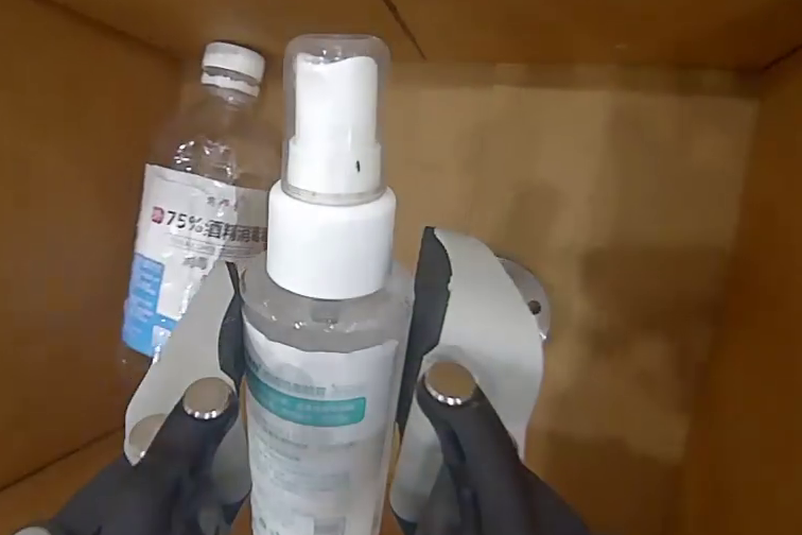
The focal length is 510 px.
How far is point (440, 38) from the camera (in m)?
0.208
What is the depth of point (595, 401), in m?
0.238
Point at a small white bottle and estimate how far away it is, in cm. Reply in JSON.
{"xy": [331, 299], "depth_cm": 10.1}
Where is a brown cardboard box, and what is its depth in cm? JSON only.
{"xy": [703, 7], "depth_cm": 14.9}
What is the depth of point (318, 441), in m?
0.110
